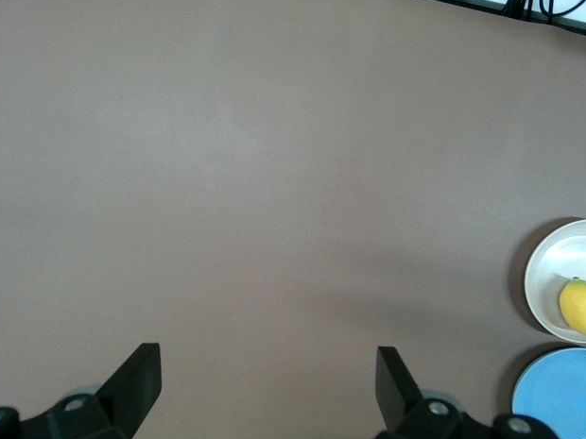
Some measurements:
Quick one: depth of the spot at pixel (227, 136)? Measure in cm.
It's about 59.7 cm away.

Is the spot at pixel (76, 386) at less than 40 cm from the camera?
no

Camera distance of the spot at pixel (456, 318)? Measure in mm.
Looks like 605 mm.

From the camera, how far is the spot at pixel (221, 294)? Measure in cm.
It's roughly 61.3 cm from the lens.

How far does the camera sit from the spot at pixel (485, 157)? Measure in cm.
About 58.7 cm.

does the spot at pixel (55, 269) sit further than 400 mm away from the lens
yes

